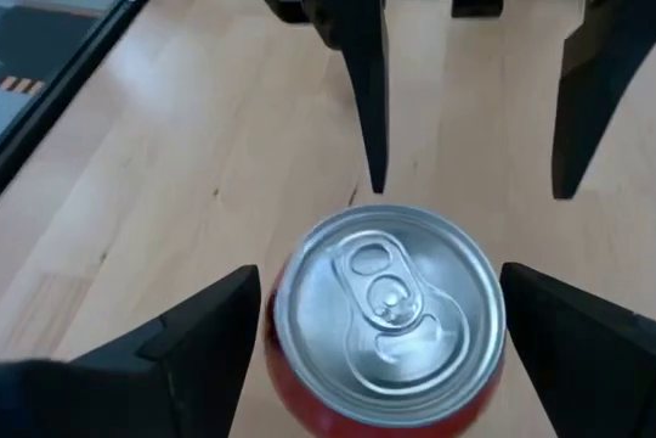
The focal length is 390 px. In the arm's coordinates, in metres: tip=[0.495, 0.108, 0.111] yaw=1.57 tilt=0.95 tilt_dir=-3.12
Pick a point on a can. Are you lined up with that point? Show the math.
Can: at (384, 327)
Going straight down, the gripper lands at: (379, 284)
Gap right in the image ≈ -0.001 m
Gap up in the image ≈ -0.019 m
Image right, in the arm's axes = (cos(yaw), sin(yaw)) = (cos(1.57), sin(1.57)) = (0.001, 1.000)
Image up, in the arm's axes = (-sin(yaw), cos(yaw)) = (-1.000, 0.001)
Move = gap right × image right + gap up × image up = -0.001 × (0.001, 1.000) + (-0.019) × (-1.000, 0.001) = (0.019, -0.001) m
Goal = tip + move = (0.495, 0.108) + (0.019, -0.001) = (0.514, 0.107) m
Distance to move = √(0.019² + (-0.001)²) = 0.019 m
Lined up (within 0.02 m)? 0.019 < 0.02, so yes
